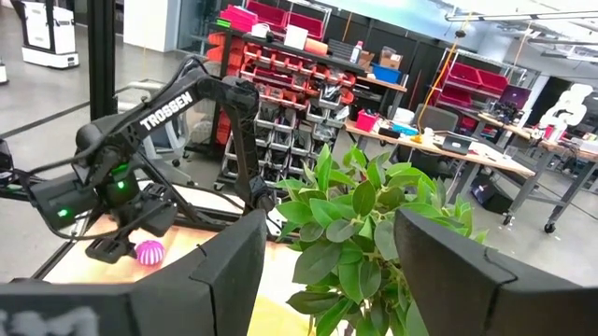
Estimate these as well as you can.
From the camera's viewpoint, the farther of the point at (16, 154) and the point at (429, 78) is the point at (429, 78).
Measured point to point, the point at (380, 72) and the point at (429, 78) are 2.8 ft apart.
The camera's distance to the point at (434, 112) comes out to 10.1 ft.
Of the point at (519, 247) and the point at (242, 262), the more remote from the camera is the point at (519, 247).
Looking at the point at (375, 282) and the point at (380, 72), what sits nearer the lens is the point at (375, 282).
Taking depth into account, the point at (434, 112) and the point at (519, 247) are 4.9 ft apart.
The actual distance between the point at (16, 154) and the point at (375, 282) is close to 9.6 ft.
